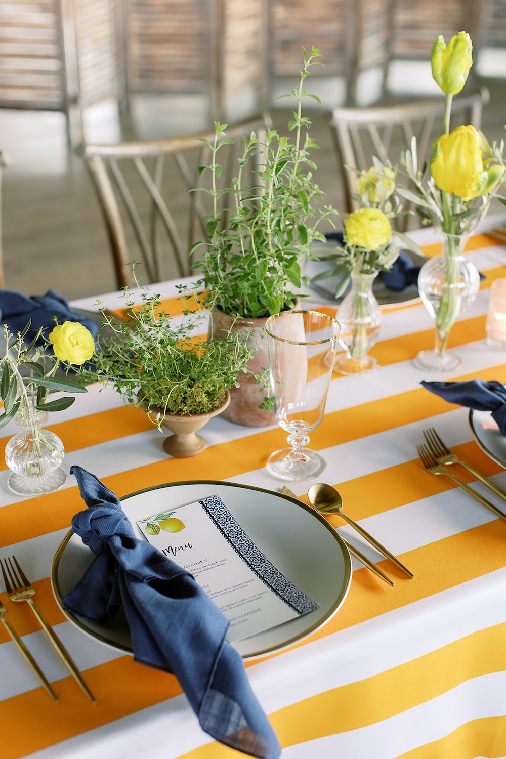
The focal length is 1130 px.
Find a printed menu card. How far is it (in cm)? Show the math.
Position in the image: (227, 565)
Opposite edges: (165, 512), (287, 620)
Apparent size = sqrt((287 - 165)**2 + (620 - 512)**2) = 163 px
Real size ~ 14.5 cm
Depth = focal length * real size / apparent size = 1130 * 14.5 / 163 = 100.5 cm
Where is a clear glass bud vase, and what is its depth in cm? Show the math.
Position in the image: (446, 299)
Opposite edges: (435, 370), (455, 235)
Apparent size = sqrt((455 - 435)**2 + (370 - 235)**2) = 136 px
Real size ~ 16.0 cm
Depth = focal length * real size / apparent size = 1130 * 16.0 / 136 = 132.9 cm
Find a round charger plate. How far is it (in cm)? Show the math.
Position in the image: (264, 528)
Opposite edges: (53, 559), (349, 555)
Apparent size = sqrt((349 - 53)**2 + (559 - 555)**2) = 296 px
Real size ~ 26.3 cm
Depth = focal length * real size / apparent size = 1130 * 26.3 / 296 = 100.4 cm
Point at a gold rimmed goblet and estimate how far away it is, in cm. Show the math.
Position in the image: (299, 385)
Opposite edges: (294, 479), (302, 310)
Apparent size = sqrt((302 - 294)**2 + (479 - 310)**2) = 169 px
Real size ~ 16.5 cm
Depth = focal length * real size / apparent size = 1130 * 16.5 / 169 = 110.3 cm
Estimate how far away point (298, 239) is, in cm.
117.2
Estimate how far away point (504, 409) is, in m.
1.137
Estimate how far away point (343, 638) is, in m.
0.932
